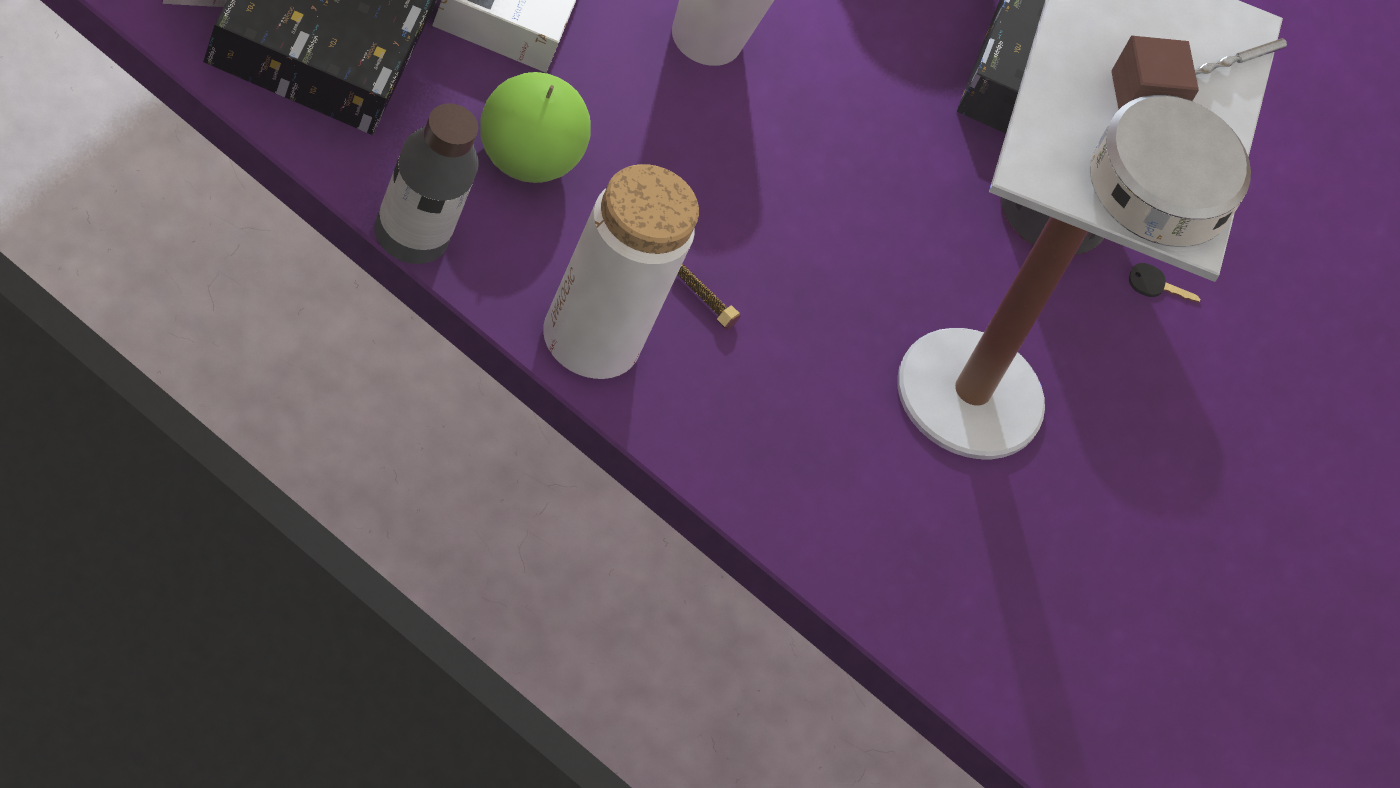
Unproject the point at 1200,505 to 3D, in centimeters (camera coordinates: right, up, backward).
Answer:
(31.0, -6.9, -281.3)

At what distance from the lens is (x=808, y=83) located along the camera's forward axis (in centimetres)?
291.8

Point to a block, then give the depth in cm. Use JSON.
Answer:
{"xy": [1154, 69], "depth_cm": 253.5}

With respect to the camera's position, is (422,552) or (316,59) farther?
(422,552)

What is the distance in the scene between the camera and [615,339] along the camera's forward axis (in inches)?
106.24

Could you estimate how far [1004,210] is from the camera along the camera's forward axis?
9.496 ft

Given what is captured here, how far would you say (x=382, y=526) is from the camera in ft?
11.467

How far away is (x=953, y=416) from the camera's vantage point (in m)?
2.788

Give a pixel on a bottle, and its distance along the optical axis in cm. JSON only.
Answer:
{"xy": [429, 186], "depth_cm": 268.8}

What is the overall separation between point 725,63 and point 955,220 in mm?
179

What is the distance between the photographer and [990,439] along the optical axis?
2.786m

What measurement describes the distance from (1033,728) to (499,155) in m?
0.479

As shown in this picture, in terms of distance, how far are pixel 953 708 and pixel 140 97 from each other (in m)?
1.230

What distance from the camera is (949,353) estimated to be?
110.83 inches

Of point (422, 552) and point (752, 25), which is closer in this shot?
point (752, 25)

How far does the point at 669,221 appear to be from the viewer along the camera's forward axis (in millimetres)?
2632

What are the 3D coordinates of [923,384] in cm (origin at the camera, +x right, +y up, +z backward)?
(13.8, 0.6, -279.6)

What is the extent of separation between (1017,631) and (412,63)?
1.713 feet

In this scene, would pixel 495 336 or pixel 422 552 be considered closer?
pixel 495 336
